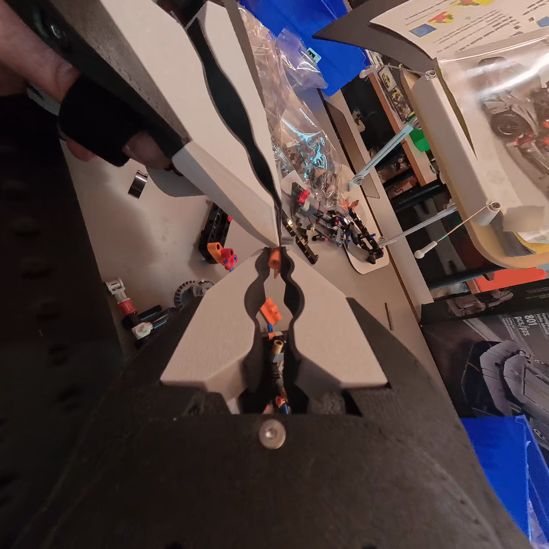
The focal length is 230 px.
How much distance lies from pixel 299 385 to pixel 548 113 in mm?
440

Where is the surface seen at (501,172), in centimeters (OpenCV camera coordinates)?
(26.8, -12.1, 27.2)

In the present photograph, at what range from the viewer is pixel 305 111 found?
0.978ft

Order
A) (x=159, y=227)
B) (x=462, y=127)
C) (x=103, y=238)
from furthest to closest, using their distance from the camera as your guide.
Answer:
(x=462, y=127)
(x=159, y=227)
(x=103, y=238)

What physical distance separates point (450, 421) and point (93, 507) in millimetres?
76

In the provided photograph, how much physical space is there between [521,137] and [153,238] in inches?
16.65

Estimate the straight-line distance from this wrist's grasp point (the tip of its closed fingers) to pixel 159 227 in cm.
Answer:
10.0

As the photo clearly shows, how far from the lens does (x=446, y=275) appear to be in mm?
1184

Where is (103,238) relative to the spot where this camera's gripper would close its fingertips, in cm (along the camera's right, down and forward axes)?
(-11.6, -0.9, 0.3)

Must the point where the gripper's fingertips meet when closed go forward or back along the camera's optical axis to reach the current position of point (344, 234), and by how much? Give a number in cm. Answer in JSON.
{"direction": "forward", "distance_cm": 21.1}

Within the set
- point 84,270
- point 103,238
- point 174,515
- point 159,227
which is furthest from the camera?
point 159,227

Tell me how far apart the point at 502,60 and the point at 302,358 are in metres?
0.460

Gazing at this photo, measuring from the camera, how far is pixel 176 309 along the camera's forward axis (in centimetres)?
16.6

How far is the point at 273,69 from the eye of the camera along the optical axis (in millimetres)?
297

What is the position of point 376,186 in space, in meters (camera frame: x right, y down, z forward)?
(0.268, -0.231, 0.604)

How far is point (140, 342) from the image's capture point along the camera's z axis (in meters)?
0.143

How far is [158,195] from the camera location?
192 millimetres

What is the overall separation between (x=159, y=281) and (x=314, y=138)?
25.3 centimetres

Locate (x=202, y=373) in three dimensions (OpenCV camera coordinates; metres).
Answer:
(-0.020, 0.028, 0.065)

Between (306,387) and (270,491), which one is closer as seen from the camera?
(270,491)

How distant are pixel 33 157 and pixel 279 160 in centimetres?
21.9

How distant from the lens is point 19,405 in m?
0.097

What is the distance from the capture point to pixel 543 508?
0.355 metres

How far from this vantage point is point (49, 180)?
0.130 meters

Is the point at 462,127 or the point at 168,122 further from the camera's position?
the point at 462,127

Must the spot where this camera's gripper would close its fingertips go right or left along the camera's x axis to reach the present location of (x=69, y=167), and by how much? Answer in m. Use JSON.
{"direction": "left", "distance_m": 0.139}

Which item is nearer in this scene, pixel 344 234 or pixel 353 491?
pixel 353 491
